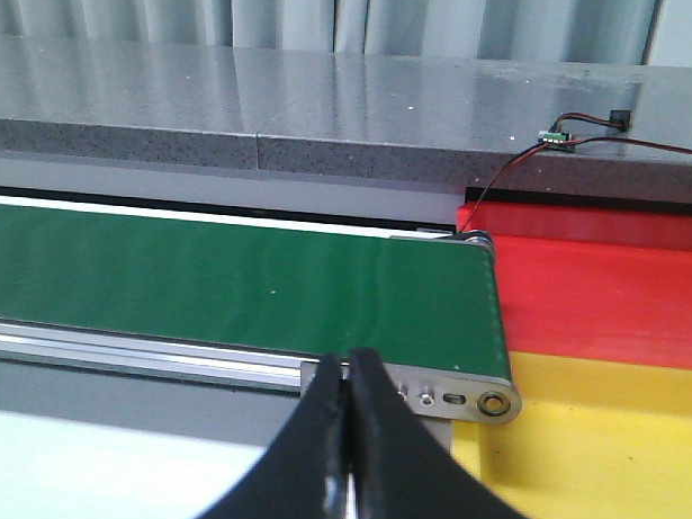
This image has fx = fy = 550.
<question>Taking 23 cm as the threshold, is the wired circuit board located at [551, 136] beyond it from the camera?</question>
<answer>Yes.</answer>
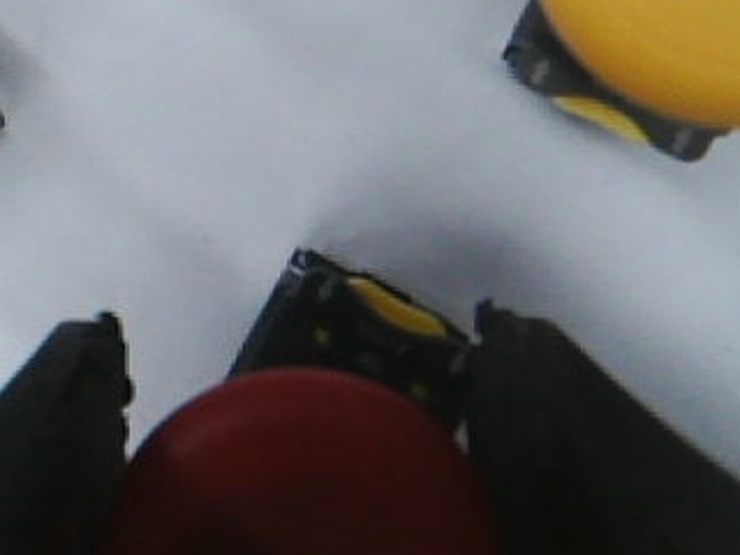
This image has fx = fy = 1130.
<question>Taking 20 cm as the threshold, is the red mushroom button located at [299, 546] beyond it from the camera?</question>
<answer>No.</answer>
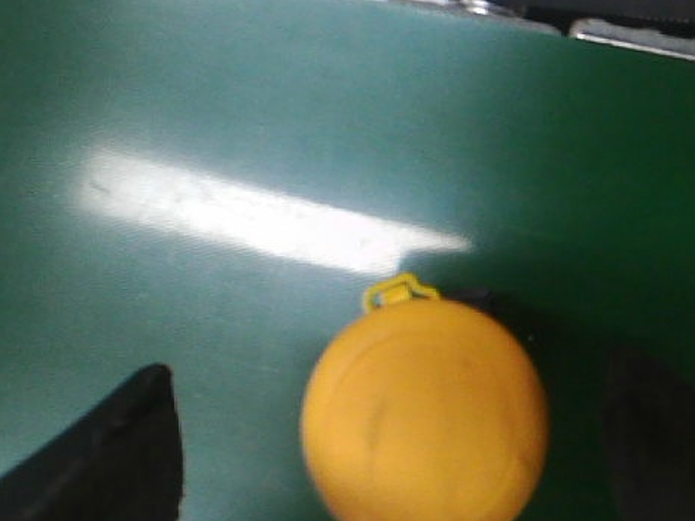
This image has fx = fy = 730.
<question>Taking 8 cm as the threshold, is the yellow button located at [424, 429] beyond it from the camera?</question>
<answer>Yes.</answer>
